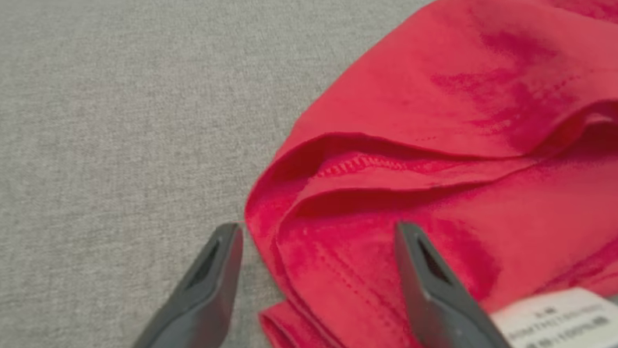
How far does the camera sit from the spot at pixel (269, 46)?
Approx. 7.9 in
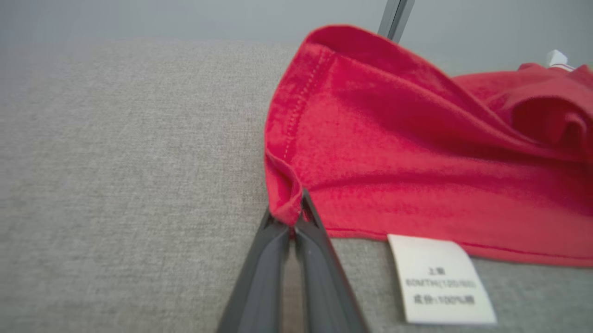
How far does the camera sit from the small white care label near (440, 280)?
Approx. 3.1 in
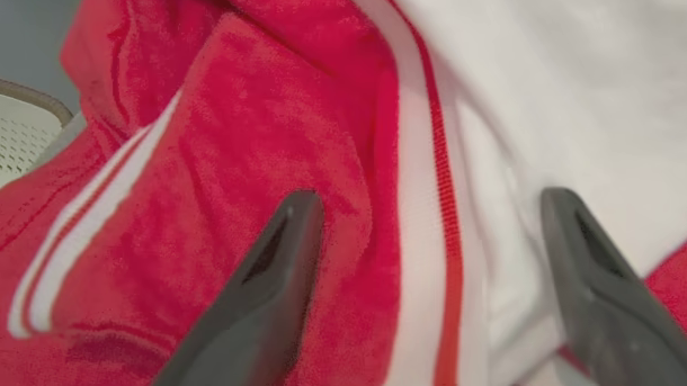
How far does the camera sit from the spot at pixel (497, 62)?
Approx. 3.9 in
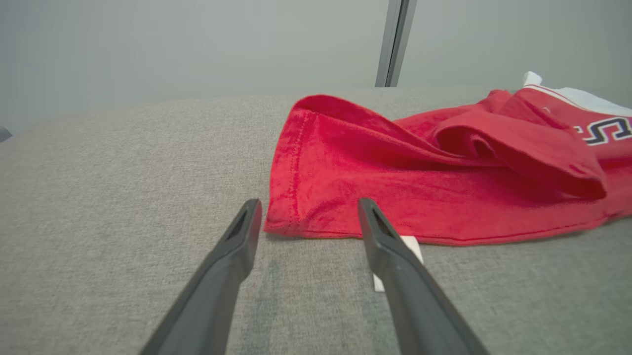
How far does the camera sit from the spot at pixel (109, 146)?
Approx. 8.9 in
